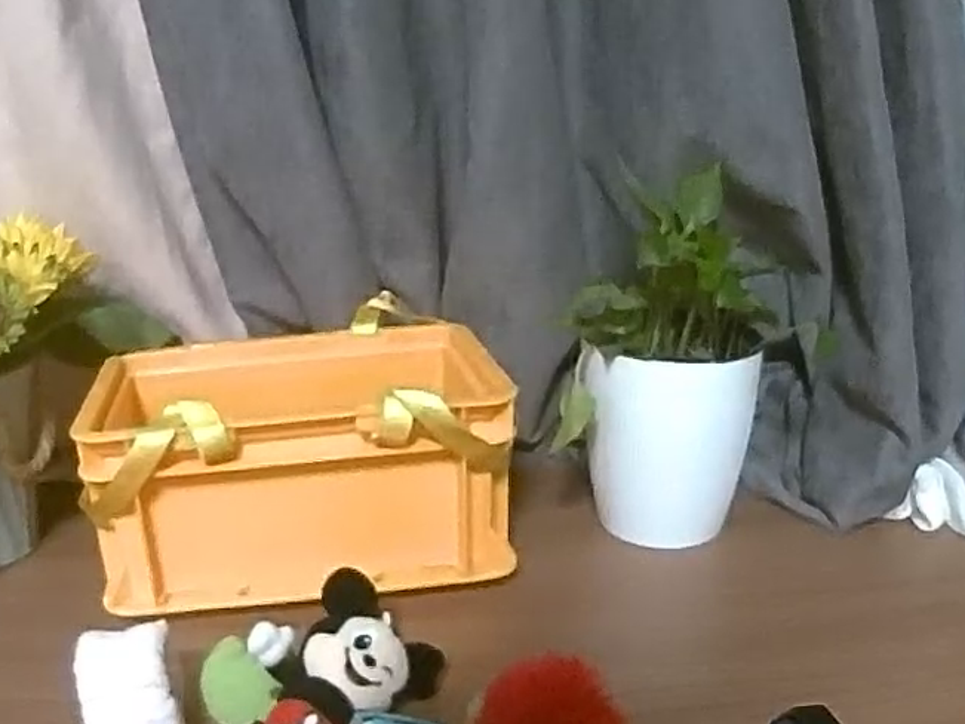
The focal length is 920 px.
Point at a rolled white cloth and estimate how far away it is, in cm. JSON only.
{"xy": [125, 695], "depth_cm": 46.3}
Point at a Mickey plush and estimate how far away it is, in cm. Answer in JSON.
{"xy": [359, 657], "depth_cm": 48.6}
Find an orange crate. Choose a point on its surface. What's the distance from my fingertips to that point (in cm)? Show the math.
Where the fingertips would meet: at (387, 697), depth ≈ 12.9 cm
Orange crate: at (300, 472), depth ≈ 58.4 cm
Ahead = object depth − fingertip depth = 58.4 − 12.9 = 45.5 cm
Right of the fingertips ≈ -5.2 cm
Down from the fingertips ≈ -1.9 cm
Total distance = √(ahead² + right² + down²) = √(45.5² + (-5.2)² + (-1.9)²) = 45.8 cm
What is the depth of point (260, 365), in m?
0.72
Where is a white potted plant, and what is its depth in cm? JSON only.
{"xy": [670, 405], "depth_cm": 60.9}
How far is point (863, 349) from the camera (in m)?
0.63
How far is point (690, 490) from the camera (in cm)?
64.2
